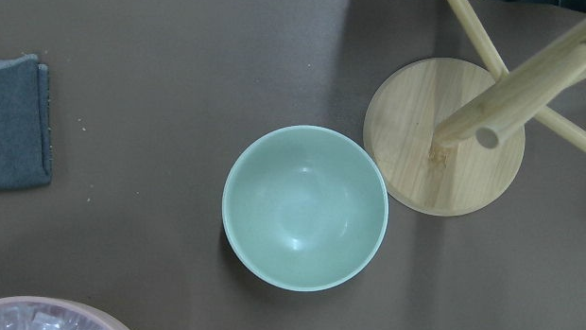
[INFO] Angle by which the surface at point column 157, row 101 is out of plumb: 90 deg
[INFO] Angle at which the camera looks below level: 81 deg
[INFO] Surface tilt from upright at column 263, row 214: 62 deg
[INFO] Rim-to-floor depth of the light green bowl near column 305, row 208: 4.8 centimeters
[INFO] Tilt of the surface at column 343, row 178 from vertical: 38 deg
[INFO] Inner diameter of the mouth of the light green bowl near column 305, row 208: 12.6 centimeters
